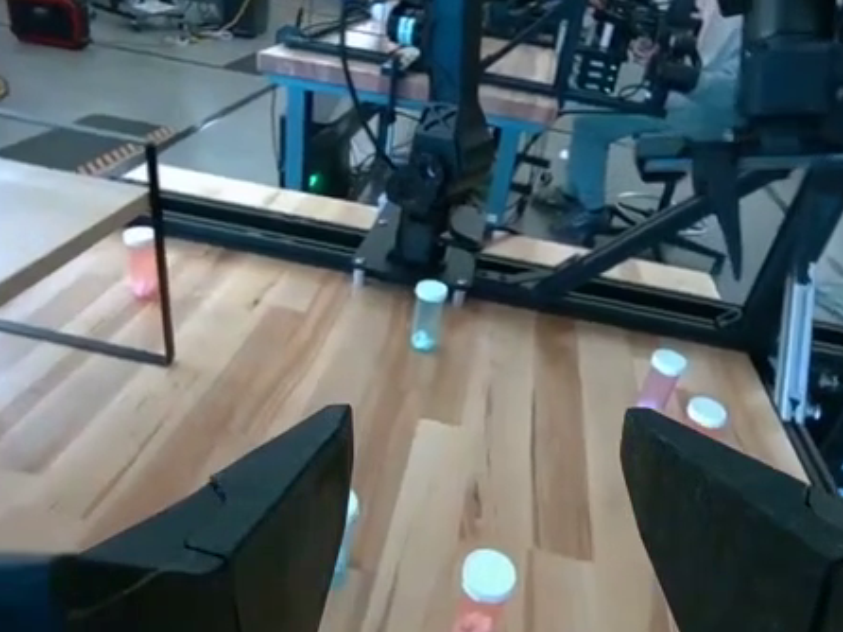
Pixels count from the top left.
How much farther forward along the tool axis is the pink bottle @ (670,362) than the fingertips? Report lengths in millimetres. 354 millimeters
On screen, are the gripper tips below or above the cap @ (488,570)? above
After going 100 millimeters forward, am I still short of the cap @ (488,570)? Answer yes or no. yes
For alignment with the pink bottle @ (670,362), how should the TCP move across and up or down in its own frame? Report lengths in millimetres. right: 169 millimeters, then down: 135 millimeters
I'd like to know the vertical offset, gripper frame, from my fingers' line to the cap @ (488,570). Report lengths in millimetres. down: 159 millimeters
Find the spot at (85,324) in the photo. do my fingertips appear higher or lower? lower
